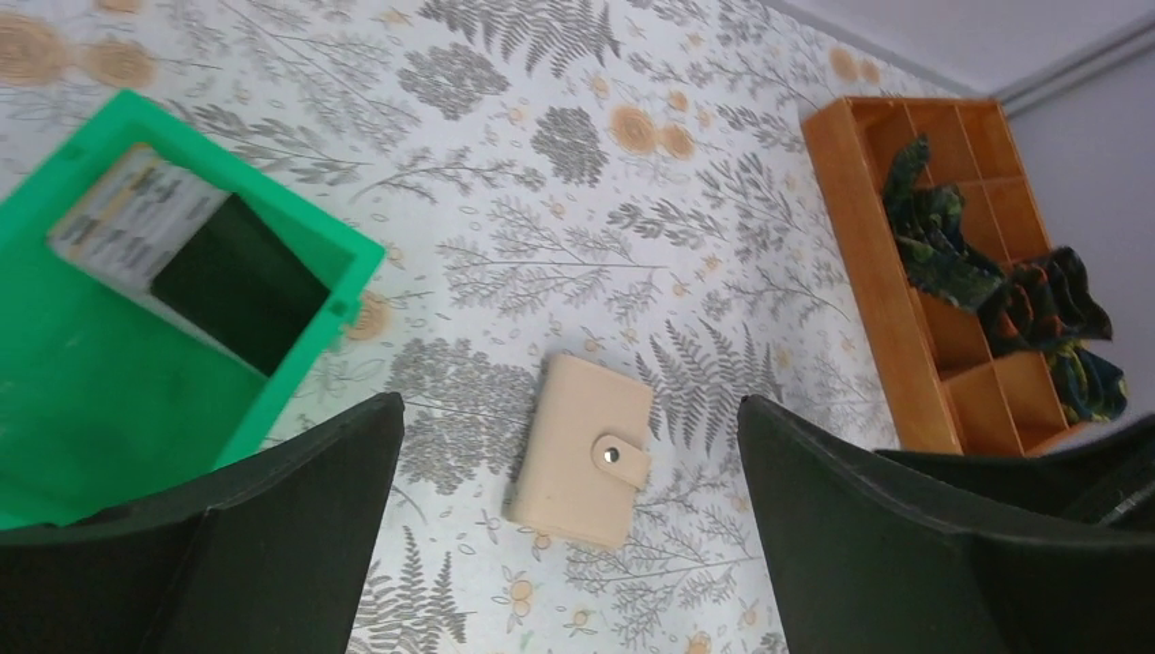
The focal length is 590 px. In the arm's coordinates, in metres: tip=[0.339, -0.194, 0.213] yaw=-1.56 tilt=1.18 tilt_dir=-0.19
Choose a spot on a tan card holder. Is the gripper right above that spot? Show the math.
Tan card holder: pixel (587, 459)
Where the gripper would land: (414, 450)
Gap right in the picture ≈ 0.099 m
Gap up in the picture ≈ -0.004 m
Picture right, in the arm's axes = (cos(yaw), sin(yaw)) = (cos(-1.56), sin(-1.56)) = (0.011, -1.000)
Picture up, in the arm's axes = (-sin(yaw), cos(yaw)) = (1.000, 0.011)
Move = gap right × picture right + gap up × picture up = 0.099 × (0.011, -1.000) + (-0.004) × (1.000, 0.011) = (-0.003, -0.099) m
New position = tip + move = (0.339, -0.194) + (-0.003, -0.099) = (0.336, -0.293) m
Length of the move = √((-0.003)² + (-0.099)²) = 0.099 m
Lined up (within 0.02 m)? 0.099 ≥ 0.02, so no
